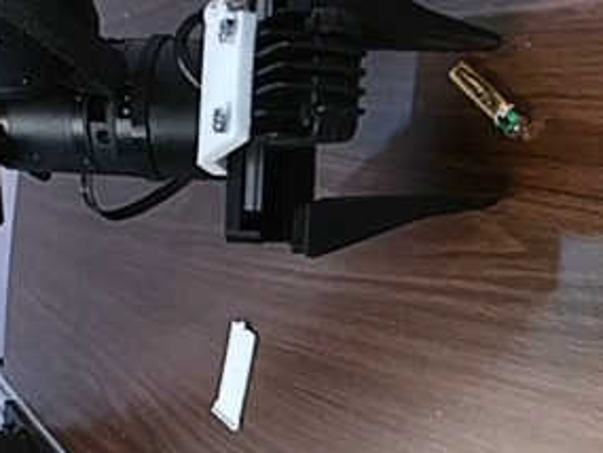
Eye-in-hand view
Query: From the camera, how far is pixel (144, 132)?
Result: 256 mm
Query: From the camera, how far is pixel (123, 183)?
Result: 568 mm
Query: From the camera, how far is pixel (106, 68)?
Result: 246 mm
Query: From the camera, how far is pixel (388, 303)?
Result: 329 mm
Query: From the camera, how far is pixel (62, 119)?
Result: 257 mm
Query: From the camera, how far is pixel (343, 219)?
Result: 253 mm
